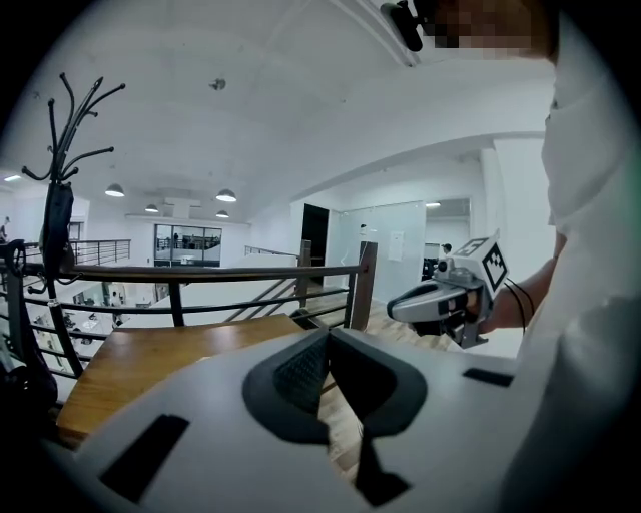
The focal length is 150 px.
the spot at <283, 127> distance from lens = 250.2 centimetres
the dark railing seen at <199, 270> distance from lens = 68.4 centimetres
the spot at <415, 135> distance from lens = 110.1 centimetres
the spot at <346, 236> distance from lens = 455.6 centimetres
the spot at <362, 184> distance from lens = 398.6 centimetres
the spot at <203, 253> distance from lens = 541.7 centimetres
